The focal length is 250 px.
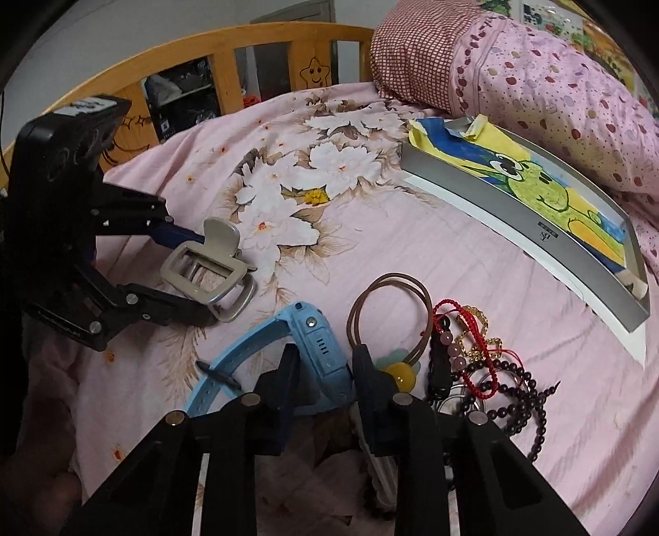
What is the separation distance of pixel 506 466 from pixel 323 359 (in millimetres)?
83

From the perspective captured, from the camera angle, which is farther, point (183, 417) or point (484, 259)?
point (484, 259)

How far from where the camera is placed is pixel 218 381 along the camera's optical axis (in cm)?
11.8

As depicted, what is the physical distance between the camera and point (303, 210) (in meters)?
0.21

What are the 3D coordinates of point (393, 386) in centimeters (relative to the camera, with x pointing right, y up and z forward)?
(2.5, -3.7, 8.6)

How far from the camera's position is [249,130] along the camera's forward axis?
0.33 metres

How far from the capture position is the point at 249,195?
0.23m

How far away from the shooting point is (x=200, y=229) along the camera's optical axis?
205 millimetres

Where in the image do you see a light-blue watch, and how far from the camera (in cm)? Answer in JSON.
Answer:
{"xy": [317, 355], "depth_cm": 10.6}

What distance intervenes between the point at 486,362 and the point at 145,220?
24.8cm

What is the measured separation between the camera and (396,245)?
0.605 feet

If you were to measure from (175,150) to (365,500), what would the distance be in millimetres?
467

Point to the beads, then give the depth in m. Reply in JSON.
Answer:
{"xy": [511, 379], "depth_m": 0.117}

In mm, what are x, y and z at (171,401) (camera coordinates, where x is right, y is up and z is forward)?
(-92, -68, 120)

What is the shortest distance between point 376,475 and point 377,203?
20.6 centimetres

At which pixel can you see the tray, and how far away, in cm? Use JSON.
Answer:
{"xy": [515, 215], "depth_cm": 18.4}

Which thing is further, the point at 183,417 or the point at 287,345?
the point at 287,345

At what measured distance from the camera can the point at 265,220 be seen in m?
0.21

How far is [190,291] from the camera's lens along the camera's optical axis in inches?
5.48
